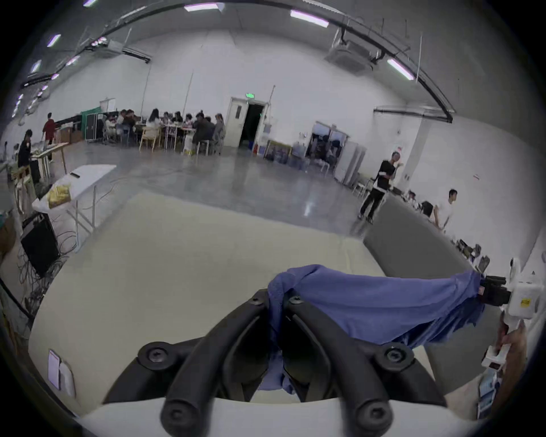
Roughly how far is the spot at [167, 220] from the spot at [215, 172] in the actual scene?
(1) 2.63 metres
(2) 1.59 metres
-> (1) 2.63 metres
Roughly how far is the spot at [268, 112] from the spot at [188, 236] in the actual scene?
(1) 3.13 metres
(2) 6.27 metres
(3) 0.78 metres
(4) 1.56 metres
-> (2) 6.27 metres
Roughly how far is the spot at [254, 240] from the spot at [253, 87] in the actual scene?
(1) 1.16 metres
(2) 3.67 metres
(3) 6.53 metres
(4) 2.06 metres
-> (3) 6.53 metres
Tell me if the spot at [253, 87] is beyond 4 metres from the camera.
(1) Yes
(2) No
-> (1) Yes
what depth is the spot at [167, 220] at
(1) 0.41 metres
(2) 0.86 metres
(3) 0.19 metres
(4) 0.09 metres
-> (2) 0.86 metres
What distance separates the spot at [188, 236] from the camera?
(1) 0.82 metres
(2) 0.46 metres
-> (1) 0.82 metres
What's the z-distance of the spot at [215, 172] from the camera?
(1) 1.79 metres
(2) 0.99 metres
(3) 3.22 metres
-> (3) 3.22 metres
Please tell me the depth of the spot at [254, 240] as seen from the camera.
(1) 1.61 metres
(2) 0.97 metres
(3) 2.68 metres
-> (2) 0.97 metres
